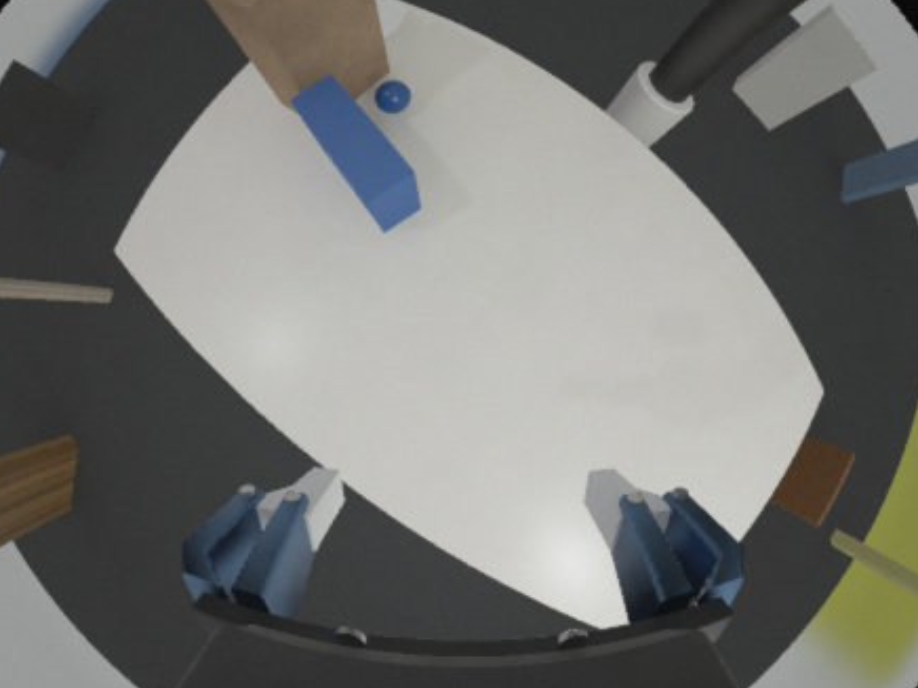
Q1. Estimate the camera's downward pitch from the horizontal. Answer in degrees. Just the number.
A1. 87

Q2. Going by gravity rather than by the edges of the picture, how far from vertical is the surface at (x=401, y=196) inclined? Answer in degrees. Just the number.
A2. 0

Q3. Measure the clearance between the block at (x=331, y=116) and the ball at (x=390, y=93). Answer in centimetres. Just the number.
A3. 2.9

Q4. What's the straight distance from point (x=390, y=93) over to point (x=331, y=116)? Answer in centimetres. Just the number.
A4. 8.7

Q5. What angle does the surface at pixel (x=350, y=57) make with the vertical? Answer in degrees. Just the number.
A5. 0

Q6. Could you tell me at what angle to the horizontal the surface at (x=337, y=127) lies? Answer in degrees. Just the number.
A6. 0

